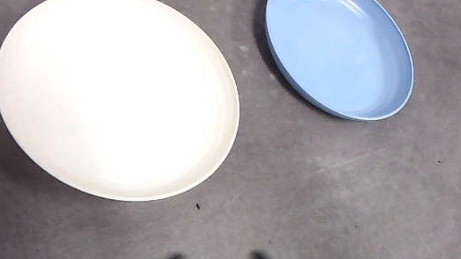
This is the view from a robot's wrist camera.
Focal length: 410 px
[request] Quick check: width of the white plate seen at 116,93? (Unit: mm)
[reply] Just about 201 mm.
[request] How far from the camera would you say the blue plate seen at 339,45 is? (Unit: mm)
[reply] Somewhere near 495 mm.
